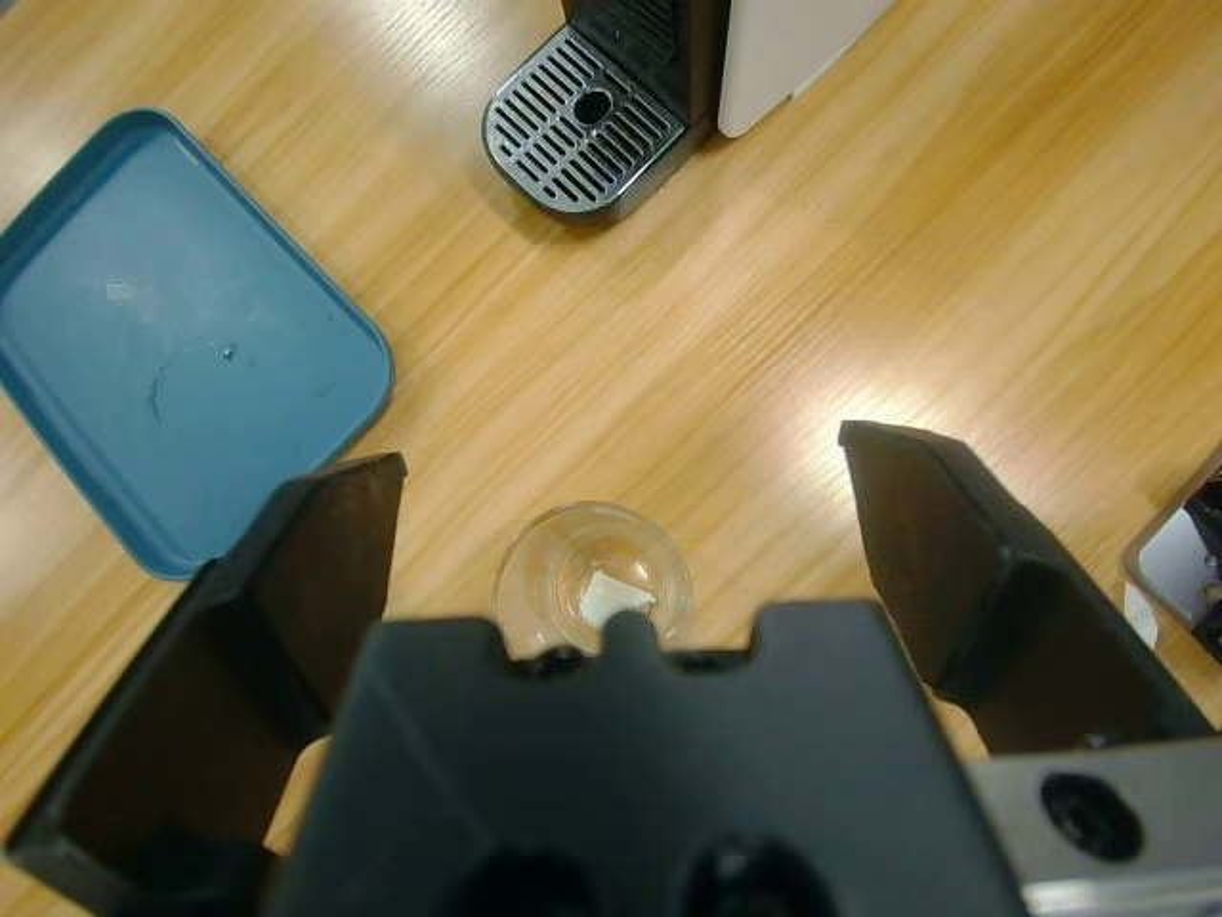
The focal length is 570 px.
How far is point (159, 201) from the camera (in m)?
0.306
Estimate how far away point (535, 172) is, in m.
0.268
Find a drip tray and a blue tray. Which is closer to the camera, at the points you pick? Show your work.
Drip tray: pixel (579, 134), depth ≈ 26.7 cm
Blue tray: pixel (188, 363), depth ≈ 29.7 cm
Comparison: 26.7 < 29.7
Answer: drip tray
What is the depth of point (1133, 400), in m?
0.264
